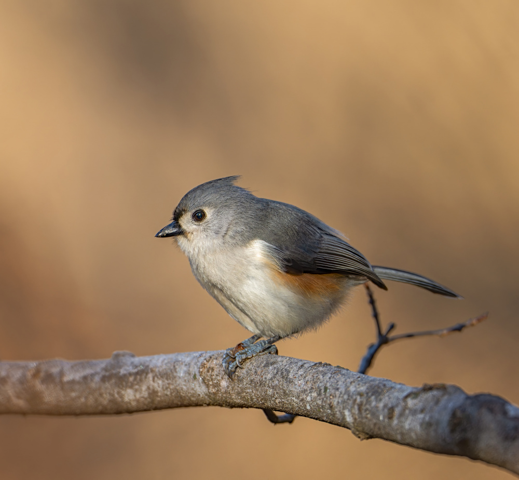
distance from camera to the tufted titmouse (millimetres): 281
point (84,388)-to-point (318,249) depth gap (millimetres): 44
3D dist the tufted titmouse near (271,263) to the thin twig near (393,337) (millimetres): 56
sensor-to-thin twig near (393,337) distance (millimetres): 274
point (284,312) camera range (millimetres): 280
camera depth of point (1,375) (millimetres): 258
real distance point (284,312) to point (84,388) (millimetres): 82
